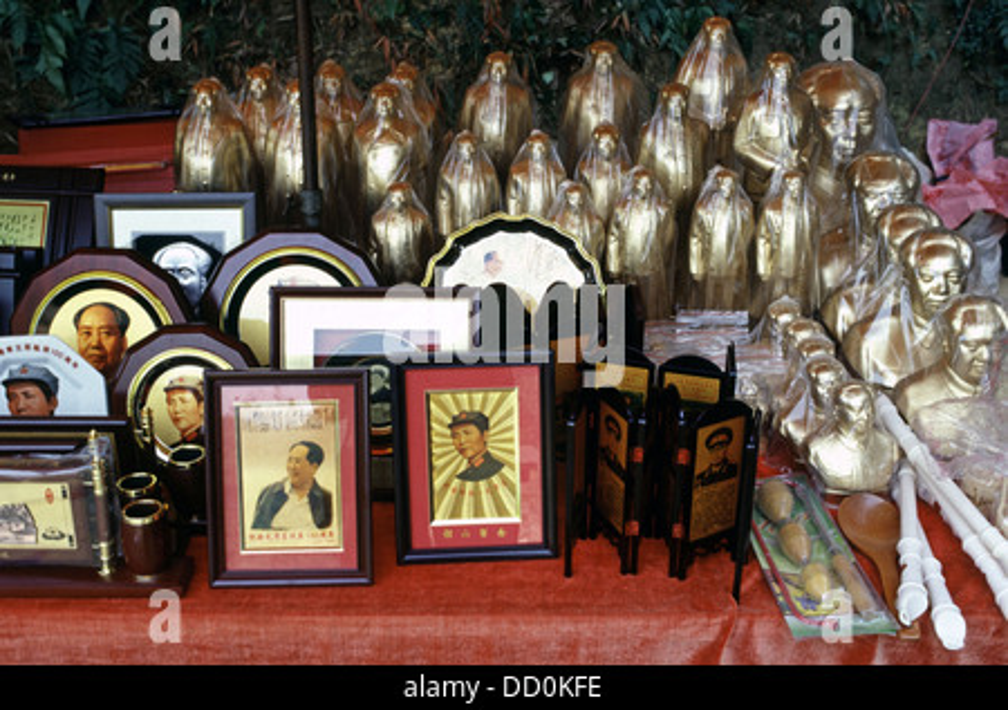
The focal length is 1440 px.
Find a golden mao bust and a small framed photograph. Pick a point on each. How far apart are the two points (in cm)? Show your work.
Golden mao bust: at (912, 310), depth ≈ 204.6 cm
Small framed photograph: at (287, 478), depth ≈ 175.9 cm
Offset in the image plane ≈ 87.4 cm
Depth offset = 204.6 - 175.9 = 28.7 cm
Total distance = √(offset in the image plane² + depth offset²) = √(87.4² + 28.7²) = 92.0 cm
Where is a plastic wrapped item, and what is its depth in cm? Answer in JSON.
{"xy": [845, 126], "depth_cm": 233.7}
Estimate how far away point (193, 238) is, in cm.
209.2
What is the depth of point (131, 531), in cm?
171.7
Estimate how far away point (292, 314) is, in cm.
188.7
